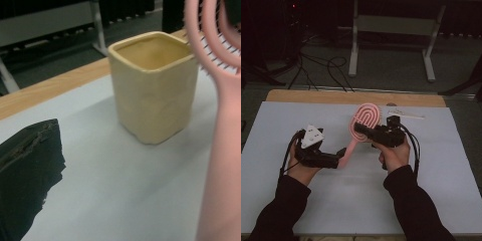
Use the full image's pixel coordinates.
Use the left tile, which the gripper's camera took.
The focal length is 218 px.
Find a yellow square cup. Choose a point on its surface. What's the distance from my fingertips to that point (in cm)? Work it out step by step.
Where the fingertips would meet: at (168, 133), depth ≈ 11.2 cm
Yellow square cup: at (154, 85), depth ≈ 21.2 cm
Ahead = object depth − fingertip depth = 21.2 − 11.2 = 10.0 cm
Right of the fingertips ≈ -0.4 cm
Down from the fingertips ≈ -4.0 cm
Straight-line distance = √(ahead² + right² + down²) = √(10.0² + (-0.4)² + (-4.0)²) = 10.8 cm
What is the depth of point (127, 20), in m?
2.34
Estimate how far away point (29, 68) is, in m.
1.65
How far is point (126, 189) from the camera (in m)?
0.23
